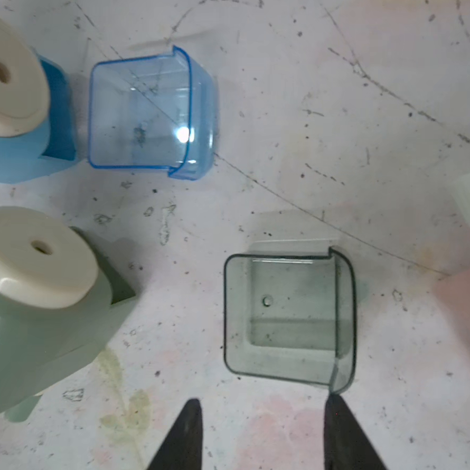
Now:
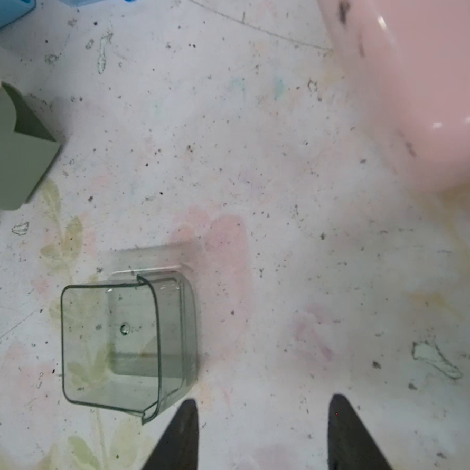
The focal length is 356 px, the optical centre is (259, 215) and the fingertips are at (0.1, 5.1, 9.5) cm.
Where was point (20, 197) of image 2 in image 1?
[78, 371]
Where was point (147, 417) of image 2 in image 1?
out of view
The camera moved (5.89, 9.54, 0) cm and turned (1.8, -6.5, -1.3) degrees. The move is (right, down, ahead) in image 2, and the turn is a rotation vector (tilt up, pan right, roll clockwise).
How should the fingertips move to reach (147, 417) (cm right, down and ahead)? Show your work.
In image 1: out of view, so can't triangulate
Depth by eye ≈ 16.7 cm
Right of the camera ≈ -5.2 cm
Down from the camera ≈ 8.9 cm
From the fingertips = (right, down, depth) - fingertips = (-5.2, 8.9, 16.7) - (0.1, 5.1, 9.5) = (-5.3, 3.8, 7.2) cm
If I closed now, would that point be between the fingertips? no
